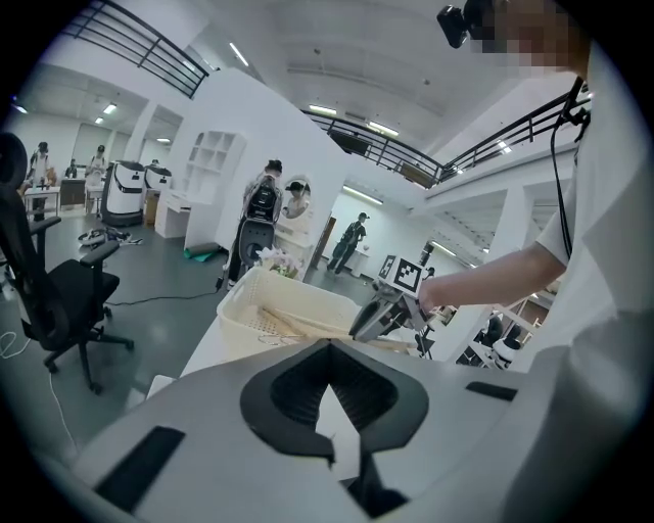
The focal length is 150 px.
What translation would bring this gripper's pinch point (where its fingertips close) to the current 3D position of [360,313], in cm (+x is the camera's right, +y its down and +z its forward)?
(7.0, 6.0, 23.1)

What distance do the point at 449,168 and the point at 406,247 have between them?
8.049 feet

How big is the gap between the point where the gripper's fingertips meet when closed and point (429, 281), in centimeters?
30.1

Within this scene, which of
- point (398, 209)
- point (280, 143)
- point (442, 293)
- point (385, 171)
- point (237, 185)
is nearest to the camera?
point (442, 293)

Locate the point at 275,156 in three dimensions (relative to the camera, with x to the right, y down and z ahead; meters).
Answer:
(-0.737, -1.560, 1.932)

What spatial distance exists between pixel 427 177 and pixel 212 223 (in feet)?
15.13

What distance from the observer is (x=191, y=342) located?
3.068 feet

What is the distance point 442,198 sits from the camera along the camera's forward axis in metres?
2.43

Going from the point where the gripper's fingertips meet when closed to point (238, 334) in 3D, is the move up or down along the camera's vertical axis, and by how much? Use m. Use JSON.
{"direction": "down", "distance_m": 0.080}

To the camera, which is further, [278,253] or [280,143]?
[280,143]

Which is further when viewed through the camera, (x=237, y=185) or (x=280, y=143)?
(x=237, y=185)

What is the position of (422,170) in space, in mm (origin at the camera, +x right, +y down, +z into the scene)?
(2332, -2271, 3054)

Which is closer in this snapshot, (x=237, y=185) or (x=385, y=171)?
(x=237, y=185)

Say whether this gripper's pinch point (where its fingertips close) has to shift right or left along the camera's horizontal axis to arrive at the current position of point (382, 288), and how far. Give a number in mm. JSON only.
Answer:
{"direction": "right", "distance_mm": 111}

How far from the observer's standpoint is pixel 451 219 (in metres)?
3.12

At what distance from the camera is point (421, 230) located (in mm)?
4196

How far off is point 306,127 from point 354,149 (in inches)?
79.26

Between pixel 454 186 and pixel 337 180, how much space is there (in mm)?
2052

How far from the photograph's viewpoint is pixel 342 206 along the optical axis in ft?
13.98

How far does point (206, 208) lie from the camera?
6.235 ft

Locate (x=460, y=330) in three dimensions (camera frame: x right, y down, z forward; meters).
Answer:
(1.360, 0.679, 1.205)

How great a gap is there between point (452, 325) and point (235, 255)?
247.9 cm

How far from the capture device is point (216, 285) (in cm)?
162.0

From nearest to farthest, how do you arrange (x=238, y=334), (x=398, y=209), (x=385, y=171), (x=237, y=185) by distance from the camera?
(x=238, y=334)
(x=237, y=185)
(x=385, y=171)
(x=398, y=209)

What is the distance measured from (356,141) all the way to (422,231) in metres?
3.15

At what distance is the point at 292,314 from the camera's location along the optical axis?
0.53 meters

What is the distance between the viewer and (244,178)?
2.06 m
